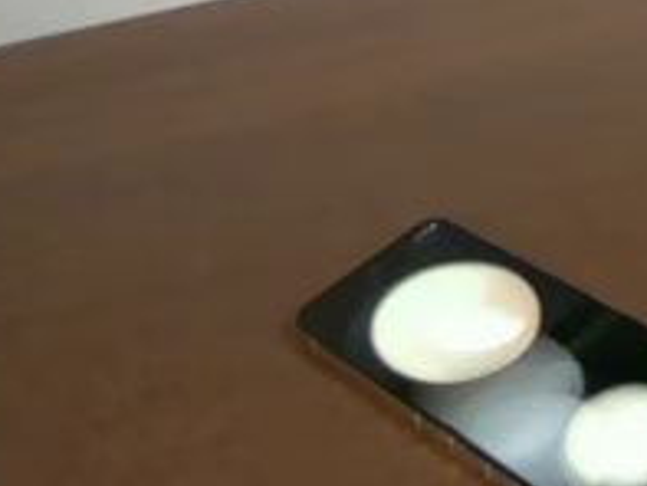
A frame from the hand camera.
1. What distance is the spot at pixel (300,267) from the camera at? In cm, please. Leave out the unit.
41.0
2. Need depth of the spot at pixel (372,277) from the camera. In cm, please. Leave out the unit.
38.5
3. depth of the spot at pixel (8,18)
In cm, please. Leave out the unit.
61.7
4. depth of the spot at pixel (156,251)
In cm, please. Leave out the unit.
44.1
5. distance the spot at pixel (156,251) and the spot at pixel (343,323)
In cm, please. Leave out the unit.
10.4
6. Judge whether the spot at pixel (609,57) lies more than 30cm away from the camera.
yes
